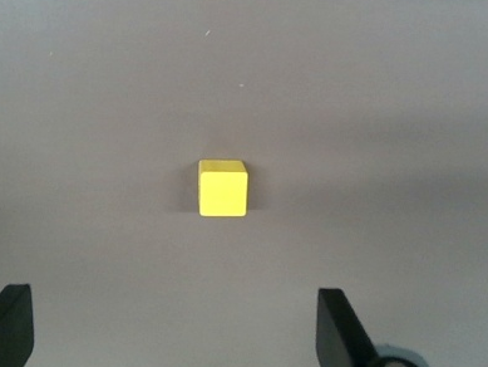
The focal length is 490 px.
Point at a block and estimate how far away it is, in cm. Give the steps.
Pixel: (221, 190)
Endpoints: (223, 160), (223, 216)
Apparent size = 216 - 160 = 56 px
Physical size ≈ 6.2 cm
Depth = focal length · physical size / apparent size = 490 · 6.2 / 56 = 54.2 cm
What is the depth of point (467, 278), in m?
0.593
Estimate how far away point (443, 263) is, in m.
0.589
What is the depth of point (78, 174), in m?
0.560
